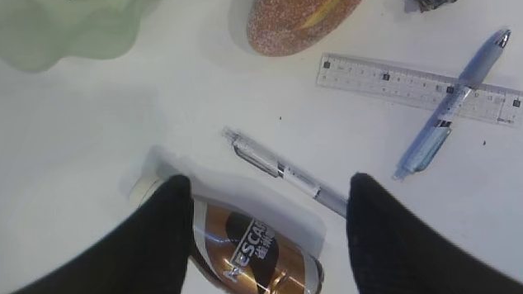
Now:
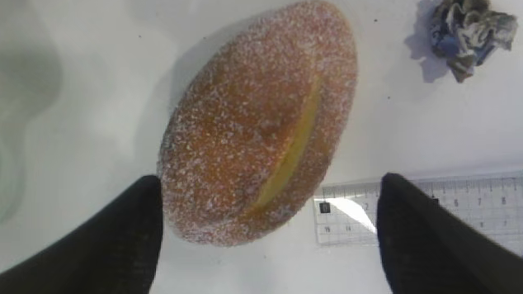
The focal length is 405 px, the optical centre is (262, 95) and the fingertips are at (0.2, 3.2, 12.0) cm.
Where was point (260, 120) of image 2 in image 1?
out of view
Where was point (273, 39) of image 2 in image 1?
out of view
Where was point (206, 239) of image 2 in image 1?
[267, 44]
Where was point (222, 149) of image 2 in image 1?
out of view
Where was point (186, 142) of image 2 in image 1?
out of view
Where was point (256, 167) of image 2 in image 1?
[311, 2]
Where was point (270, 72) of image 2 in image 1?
out of view
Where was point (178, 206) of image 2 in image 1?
[266, 13]
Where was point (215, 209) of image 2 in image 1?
[284, 18]
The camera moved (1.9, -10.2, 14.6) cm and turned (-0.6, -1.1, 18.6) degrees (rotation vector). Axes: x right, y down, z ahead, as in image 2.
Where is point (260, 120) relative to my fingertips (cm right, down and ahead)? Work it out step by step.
In image 1: out of view, so can't triangulate
Depth ≈ 13.6 cm
Right of the camera = (x − centre x) × depth ÷ focal length = (260 − 262) × 13.6 ÷ 405 = -0.1 cm
Down from the camera = (y − centre y) × depth ÷ focal length = (120 − 95) × 13.6 ÷ 405 = 0.8 cm
From the fingertips = (right, down, depth) − fingertips = (-0.1, 0.8, 13.6) − (0.2, 3.2, 12.0) = (-0.3, -2.4, 1.6) cm
Between the fingers? no
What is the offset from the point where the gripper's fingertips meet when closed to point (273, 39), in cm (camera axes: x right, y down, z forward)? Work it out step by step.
In image 1: out of view, so can't triangulate
Depth ≈ 14.3 cm
Right of the camera = (x − centre x) × depth ÷ focal length = (273 − 262) × 14.3 ÷ 405 = 0.4 cm
Down from the camera = (y − centre y) × depth ÷ focal length = (39 − 95) × 14.3 ÷ 405 = -2.0 cm
From the fingertips = (right, down, depth) − fingertips = (0.4, -2.0, 14.3) − (0.2, 3.2, 12.0) = (0.2, -5.2, 2.3) cm
Between the fingers? no
